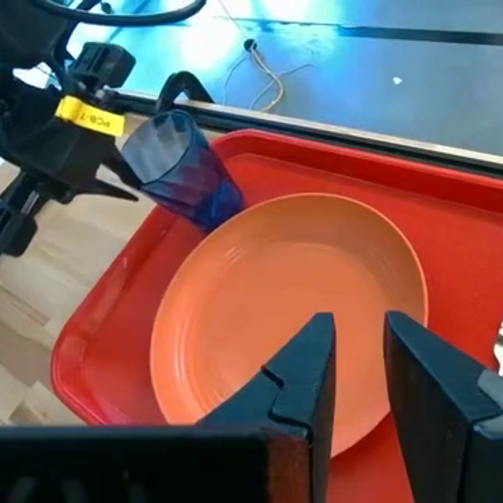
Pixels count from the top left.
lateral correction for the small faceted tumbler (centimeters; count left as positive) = 14.0
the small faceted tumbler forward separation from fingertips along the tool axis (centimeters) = 31.5
